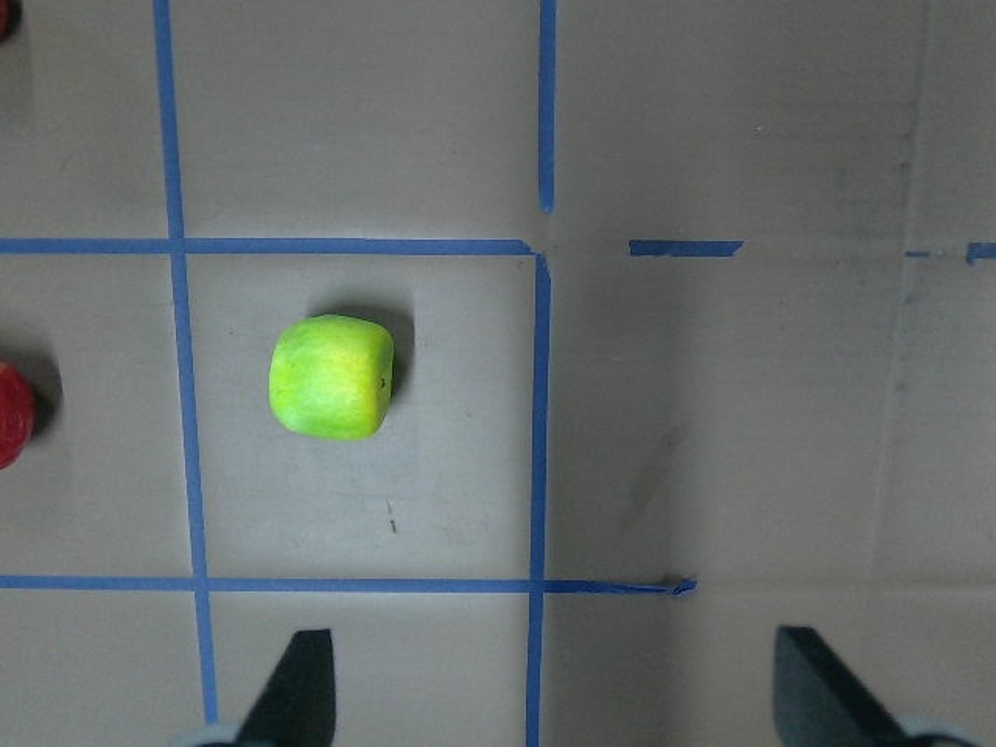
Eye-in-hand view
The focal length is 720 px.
Prompt: Sideways and up-down adjustment to point the claw at the green apple at (330, 369)?
1) left: 112 mm, down: 34 mm
2) right: 112 mm, up: 34 mm
3) left: 112 mm, up: 34 mm
4) right: 112 mm, down: 34 mm
Response: 3

Prompt: Aligning with the wrinkled red apple at (16, 389). Lateral correction? Vertical correction?
1) left: 325 mm, up: 17 mm
2) right: 325 mm, up: 17 mm
Response: 1

Prompt: Along the approach vector, what's the offset from the TCP to the wrinkled red apple at (16, 389)?
1) 527 mm
2) 305 mm
3) 176 mm
Response: 2

